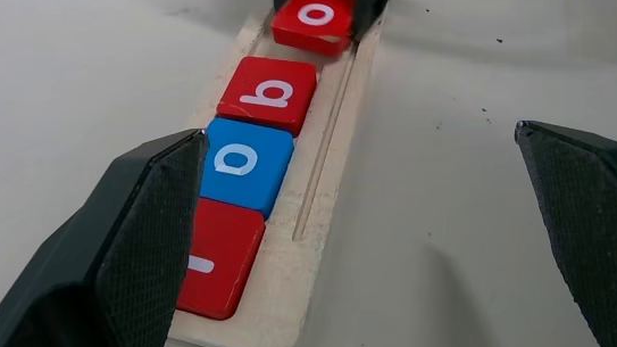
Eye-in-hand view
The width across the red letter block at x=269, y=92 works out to 3cm.
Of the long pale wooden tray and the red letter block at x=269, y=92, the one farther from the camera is the red letter block.
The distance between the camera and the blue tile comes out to 15cm.
